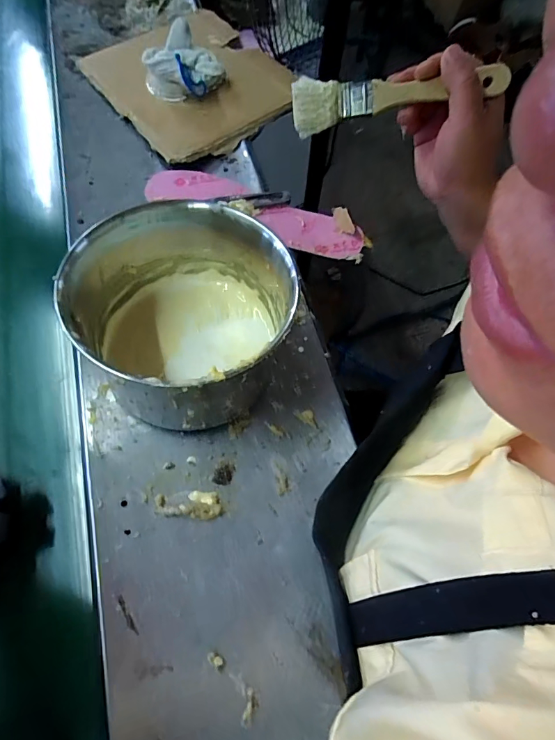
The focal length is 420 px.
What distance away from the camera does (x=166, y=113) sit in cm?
56.3

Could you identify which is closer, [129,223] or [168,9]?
[129,223]

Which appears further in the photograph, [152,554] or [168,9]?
[168,9]

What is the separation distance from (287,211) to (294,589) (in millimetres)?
388

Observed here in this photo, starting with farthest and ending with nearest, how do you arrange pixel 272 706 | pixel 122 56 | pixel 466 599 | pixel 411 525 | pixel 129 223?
pixel 122 56, pixel 129 223, pixel 272 706, pixel 411 525, pixel 466 599

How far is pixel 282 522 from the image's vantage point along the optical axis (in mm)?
355

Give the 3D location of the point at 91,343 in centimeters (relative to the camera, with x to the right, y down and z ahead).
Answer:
(-16.5, -2.4, 37.8)

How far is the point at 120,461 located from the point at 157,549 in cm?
7.9

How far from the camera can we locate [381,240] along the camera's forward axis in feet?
4.914

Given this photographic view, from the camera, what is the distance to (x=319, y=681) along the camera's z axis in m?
0.305

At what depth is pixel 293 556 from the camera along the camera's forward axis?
0.344 meters

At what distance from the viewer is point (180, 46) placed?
1.873 feet

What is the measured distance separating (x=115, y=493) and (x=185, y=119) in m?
0.473

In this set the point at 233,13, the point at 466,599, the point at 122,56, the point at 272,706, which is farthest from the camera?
the point at 233,13

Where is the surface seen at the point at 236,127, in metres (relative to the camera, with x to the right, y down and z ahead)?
(-0.053, -0.313, 0.547)

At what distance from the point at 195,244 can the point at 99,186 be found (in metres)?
0.202

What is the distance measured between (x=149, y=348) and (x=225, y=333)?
88 mm

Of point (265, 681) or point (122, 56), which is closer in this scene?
point (265, 681)

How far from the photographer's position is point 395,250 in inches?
58.63

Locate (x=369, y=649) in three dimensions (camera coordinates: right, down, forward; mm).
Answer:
(47, 143, 217)

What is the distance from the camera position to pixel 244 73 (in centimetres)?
59.0

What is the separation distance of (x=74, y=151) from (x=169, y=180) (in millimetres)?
128

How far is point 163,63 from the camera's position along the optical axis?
531 millimetres
